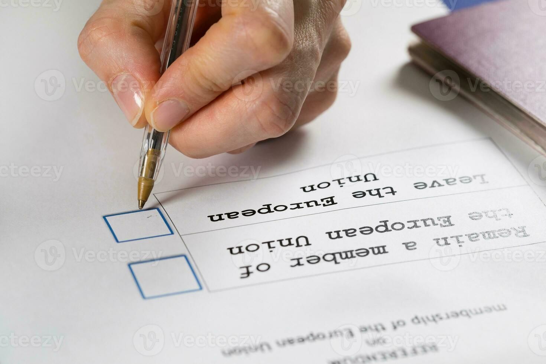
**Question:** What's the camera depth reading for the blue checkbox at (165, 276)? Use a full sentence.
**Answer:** The distance between the lens and the blue checkbox at (165, 276) is 23.2 cm.

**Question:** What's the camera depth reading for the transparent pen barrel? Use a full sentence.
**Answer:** The distance between the lens and the transparent pen barrel is 25.5 cm.

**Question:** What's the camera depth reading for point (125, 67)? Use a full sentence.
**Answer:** The distance between the lens and point (125, 67) is 25.7 cm.

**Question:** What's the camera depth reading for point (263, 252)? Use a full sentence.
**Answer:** The distance between the lens and point (263, 252) is 24.0 cm.

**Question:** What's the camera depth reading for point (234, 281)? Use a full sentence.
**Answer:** The distance between the lens and point (234, 281) is 23.1 cm.

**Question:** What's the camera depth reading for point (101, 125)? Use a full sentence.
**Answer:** The distance between the lens and point (101, 125) is 29.4 cm.

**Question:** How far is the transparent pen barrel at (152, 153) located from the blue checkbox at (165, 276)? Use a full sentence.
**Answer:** A string stretched from the transparent pen barrel at (152, 153) to the blue checkbox at (165, 276) would measure 4.7 cm.

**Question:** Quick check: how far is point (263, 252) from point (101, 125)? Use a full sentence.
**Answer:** The direct distance between point (263, 252) and point (101, 125) works out to 9.8 cm.

